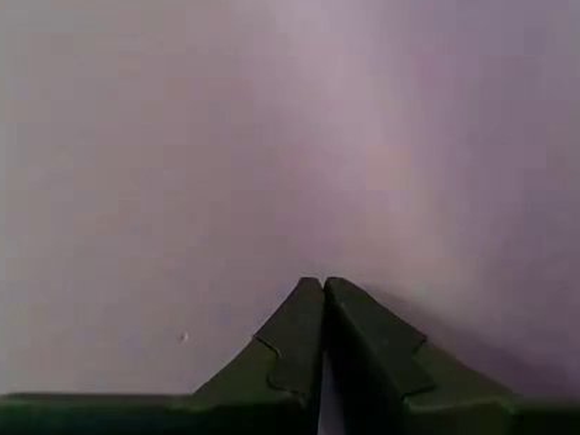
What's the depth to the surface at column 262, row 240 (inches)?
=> 4.2 in from the camera.
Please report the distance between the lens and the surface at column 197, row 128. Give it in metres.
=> Depth: 0.120 m.
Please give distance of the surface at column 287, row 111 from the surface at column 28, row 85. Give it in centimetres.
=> Roughly 7.3 cm.
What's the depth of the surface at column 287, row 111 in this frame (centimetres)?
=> The surface at column 287, row 111 sits about 12.2 cm away.
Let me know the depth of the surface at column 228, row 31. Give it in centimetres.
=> About 13.4 cm from the camera.
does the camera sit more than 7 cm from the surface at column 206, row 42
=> yep
